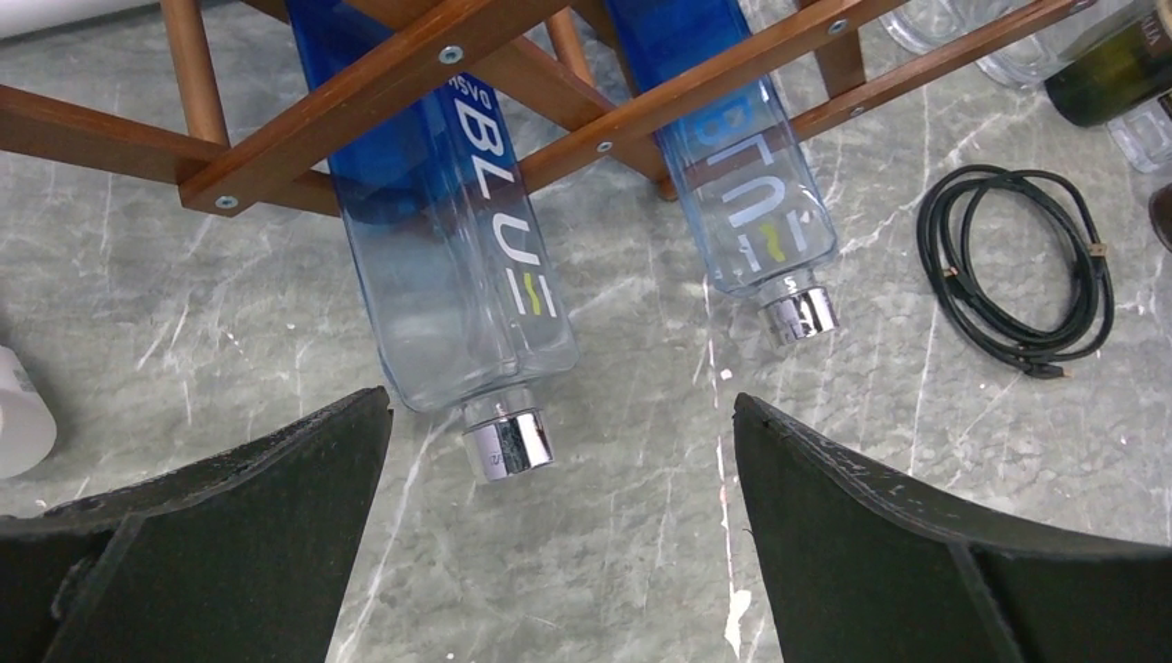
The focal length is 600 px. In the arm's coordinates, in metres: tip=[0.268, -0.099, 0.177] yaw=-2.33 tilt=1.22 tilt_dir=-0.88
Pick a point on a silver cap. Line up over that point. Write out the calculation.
Silver cap: pixel (510, 448)
Spot straight below the gripper: (498, 446)
Gap right in the image: about 0.005 m
Gap up in the image: about -0.001 m
Image right, in the arm's axes = (cos(yaw), sin(yaw)) = (cos(-2.33), sin(-2.33)) = (-0.688, -0.725)
Image up, in the arm's axes = (-sin(yaw), cos(yaw)) = (0.725, -0.688)
Move = gap right * image right + gap up * image up = 0.005 * (-0.688, -0.725) + (-0.001) * (0.725, -0.688) = (-0.004, -0.003) m
Goal = tip + move = (0.268, -0.099) + (-0.004, -0.003) = (0.264, -0.102) m
Distance to move = sqrt((-0.004)^2 + (-0.003)^2) = 0.005 m
Already lined up (within 0.02 m)? 0.005 < 0.02, so yes
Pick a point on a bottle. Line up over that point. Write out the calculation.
Bottle: pixel (470, 323)
Spot straight below the gripper: (498, 446)
Gap right in the image: about -0.015 m
Gap up in the image: about 0.041 m
Image right, in the arm's axes = (cos(yaw), sin(yaw)) = (cos(-2.33), sin(-2.33)) = (-0.688, -0.725)
Image up, in the arm's axes = (-sin(yaw), cos(yaw)) = (0.725, -0.688)
Move = gap right * image right + gap up * image up = -0.015 * (-0.688, -0.725) + 0.041 * (0.725, -0.688) = (0.040, -0.017) m
Goal = tip + move = (0.268, -0.099) + (0.040, -0.017) = (0.308, -0.116) m
Distance to move = sqrt(0.040^2 + (-0.017)^2) = 0.043 m
Already lined up (within 0.02 m)? 0.043 >= 0.02, so no
